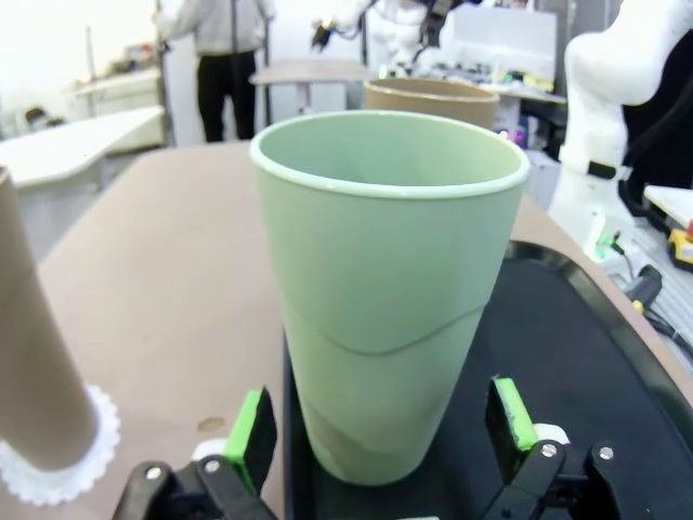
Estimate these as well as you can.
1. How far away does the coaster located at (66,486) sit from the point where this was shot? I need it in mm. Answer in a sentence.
The coaster located at (66,486) lies at roughly 157 mm from the camera.
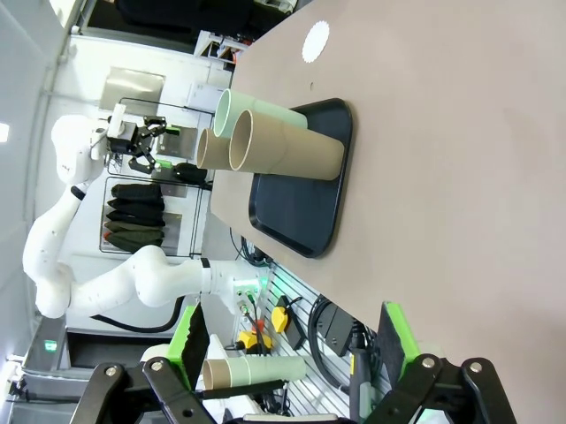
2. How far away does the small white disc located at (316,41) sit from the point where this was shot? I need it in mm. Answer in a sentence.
The small white disc located at (316,41) lies at roughly 583 mm from the camera.
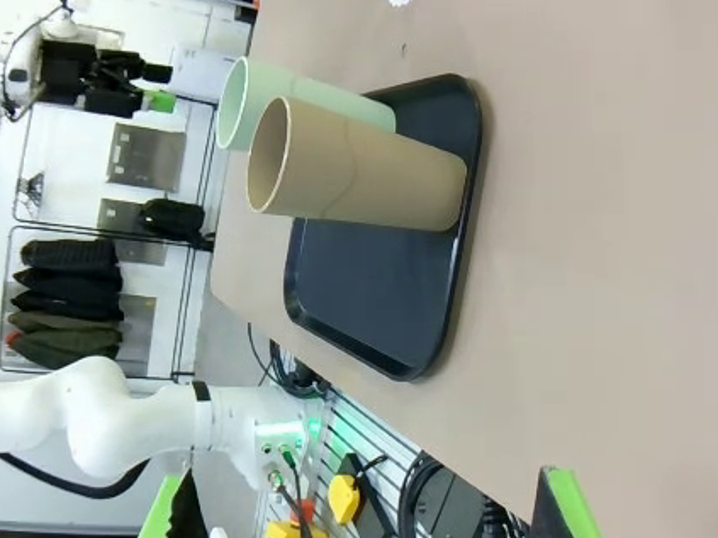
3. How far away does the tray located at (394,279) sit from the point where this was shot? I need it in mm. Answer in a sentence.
The tray located at (394,279) lies at roughly 562 mm from the camera.
